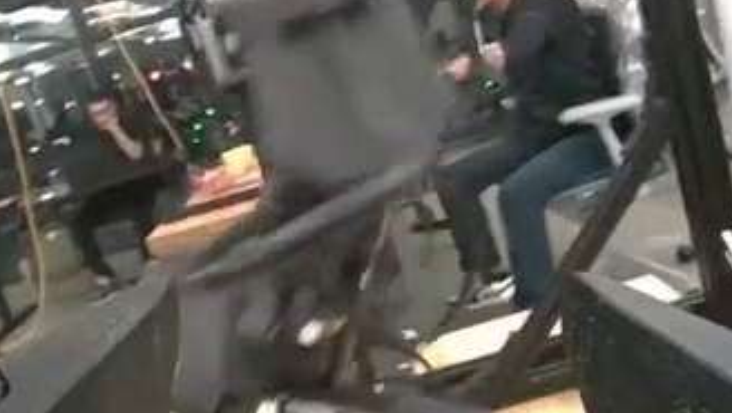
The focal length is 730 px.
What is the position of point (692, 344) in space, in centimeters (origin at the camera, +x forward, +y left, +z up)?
(8.3, -3.6, -1.5)

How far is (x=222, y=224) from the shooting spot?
202.6 cm

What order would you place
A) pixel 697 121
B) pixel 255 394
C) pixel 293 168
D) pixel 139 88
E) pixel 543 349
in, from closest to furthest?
pixel 293 168
pixel 255 394
pixel 697 121
pixel 543 349
pixel 139 88

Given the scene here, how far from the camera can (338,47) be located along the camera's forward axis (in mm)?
244

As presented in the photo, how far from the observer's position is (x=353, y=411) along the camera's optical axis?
27.3 cm

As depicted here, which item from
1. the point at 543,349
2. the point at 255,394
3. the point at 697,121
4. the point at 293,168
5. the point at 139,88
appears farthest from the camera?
the point at 139,88

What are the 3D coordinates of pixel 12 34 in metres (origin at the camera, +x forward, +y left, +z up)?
(4.385, 2.242, 1.088)

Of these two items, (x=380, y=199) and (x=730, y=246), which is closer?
(x=380, y=199)

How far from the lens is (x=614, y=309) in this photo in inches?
3.75

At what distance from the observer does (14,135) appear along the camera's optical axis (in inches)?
177.29

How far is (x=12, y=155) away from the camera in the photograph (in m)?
4.525

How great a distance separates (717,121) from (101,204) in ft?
14.853

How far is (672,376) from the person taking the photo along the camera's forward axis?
84 millimetres

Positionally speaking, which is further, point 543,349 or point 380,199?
point 543,349

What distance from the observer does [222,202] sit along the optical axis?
2.182 m

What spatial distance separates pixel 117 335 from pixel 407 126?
6.83 inches

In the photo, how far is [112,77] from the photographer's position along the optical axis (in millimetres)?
4471

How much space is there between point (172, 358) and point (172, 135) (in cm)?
464.7

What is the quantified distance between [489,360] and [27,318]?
4.636 m

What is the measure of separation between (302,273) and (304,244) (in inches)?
0.42

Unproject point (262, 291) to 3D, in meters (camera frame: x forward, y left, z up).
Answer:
(0.242, 0.035, -0.028)

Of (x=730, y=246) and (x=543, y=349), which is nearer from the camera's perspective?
(x=730, y=246)

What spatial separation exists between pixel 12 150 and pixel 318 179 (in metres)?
4.862
